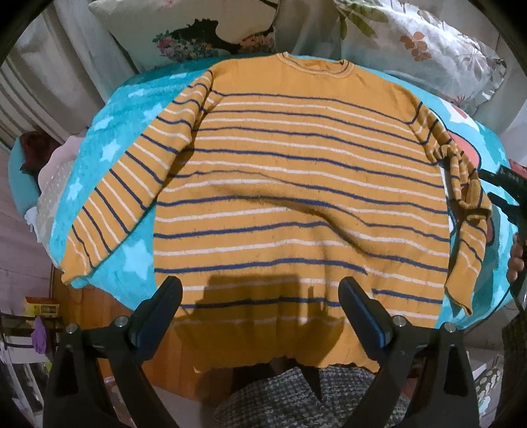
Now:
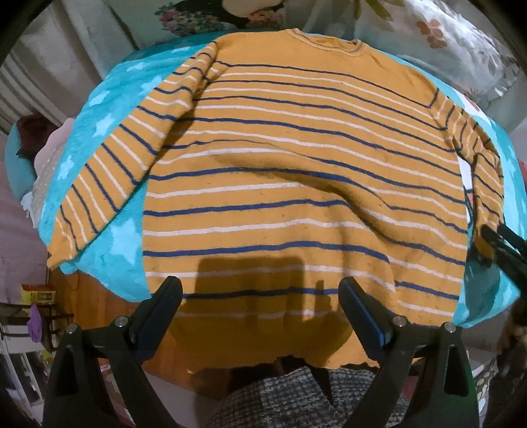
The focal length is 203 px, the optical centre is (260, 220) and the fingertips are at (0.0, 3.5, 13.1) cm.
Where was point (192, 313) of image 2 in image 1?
[198, 320]
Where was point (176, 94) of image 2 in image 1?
[176, 126]
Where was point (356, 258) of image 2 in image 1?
[336, 271]
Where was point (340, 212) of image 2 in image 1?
[321, 232]
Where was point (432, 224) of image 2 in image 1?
[409, 237]
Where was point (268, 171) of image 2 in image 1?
[259, 199]
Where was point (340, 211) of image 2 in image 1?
[322, 231]
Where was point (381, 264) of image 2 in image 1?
[359, 275]
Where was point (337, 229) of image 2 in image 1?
[319, 247]
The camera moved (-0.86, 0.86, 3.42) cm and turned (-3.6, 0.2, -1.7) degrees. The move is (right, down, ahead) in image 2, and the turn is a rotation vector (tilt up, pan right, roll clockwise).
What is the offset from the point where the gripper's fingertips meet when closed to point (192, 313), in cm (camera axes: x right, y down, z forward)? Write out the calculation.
In image 1: (198, 320)
Lens distortion: too large to triangulate
Estimated depth ≈ 16.9 cm
Right of the camera ≈ -6.4 cm
Down from the camera ≈ 8.8 cm
From the fingertips = (right, down, depth) - fingertips = (-6.4, 8.8, 16.9) - (0.0, 3.5, 13.1) = (-6.4, 5.3, 3.8) cm
If I closed now, would that point be between the fingertips? no
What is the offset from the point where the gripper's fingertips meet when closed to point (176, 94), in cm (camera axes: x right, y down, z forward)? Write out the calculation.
In image 1: (176, 126)
Lens distortion: too large to triangulate
Estimated depth ≈ 21.4 cm
Right of the camera ≈ -11.3 cm
Down from the camera ≈ -16.7 cm
From the fingertips = (right, down, depth) - fingertips = (-11.3, -16.7, 21.4) - (0.0, 3.5, 13.1) = (-11.3, -20.2, 8.3) cm
If I closed now, would that point be between the fingertips? no
